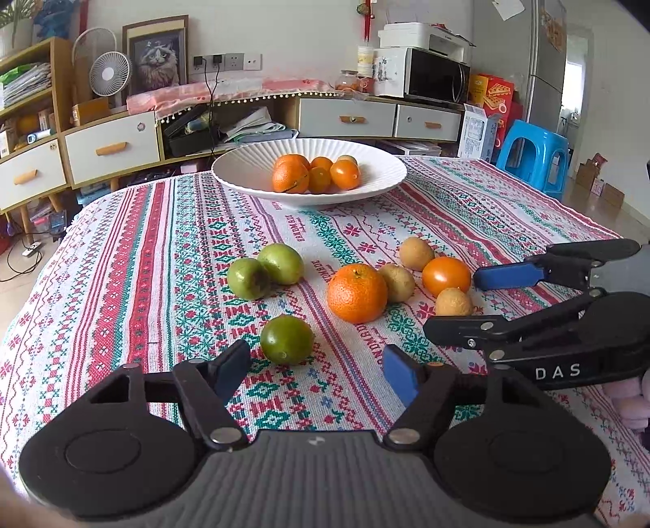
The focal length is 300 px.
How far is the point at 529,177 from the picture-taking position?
1.178m

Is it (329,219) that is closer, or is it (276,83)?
(329,219)

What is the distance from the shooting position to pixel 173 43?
2.392 ft

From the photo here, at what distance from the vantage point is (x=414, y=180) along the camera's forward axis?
334 mm

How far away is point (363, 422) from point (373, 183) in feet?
0.682

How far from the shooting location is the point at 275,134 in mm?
881

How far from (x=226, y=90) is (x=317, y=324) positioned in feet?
2.997

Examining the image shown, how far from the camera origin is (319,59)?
99.1 cm

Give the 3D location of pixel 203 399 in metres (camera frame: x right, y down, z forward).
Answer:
(-0.031, 0.033, 0.074)

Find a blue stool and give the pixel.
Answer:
(532, 152)

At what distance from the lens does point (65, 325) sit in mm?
139

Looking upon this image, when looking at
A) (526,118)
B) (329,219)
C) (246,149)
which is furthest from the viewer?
(526,118)

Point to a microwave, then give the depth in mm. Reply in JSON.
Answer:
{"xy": [437, 75], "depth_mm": 963}

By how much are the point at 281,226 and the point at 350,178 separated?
0.079 m

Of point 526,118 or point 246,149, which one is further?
point 526,118

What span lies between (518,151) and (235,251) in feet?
5.038

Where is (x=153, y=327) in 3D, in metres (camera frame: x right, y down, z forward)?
(-0.088, 0.027, 0.145)

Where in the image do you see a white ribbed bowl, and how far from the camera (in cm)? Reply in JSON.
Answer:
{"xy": [378, 171], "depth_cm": 27.6}

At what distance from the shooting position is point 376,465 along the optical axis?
0.050 meters

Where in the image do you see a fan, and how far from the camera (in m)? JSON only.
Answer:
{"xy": [109, 73], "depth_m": 0.619}

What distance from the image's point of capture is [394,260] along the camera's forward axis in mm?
203
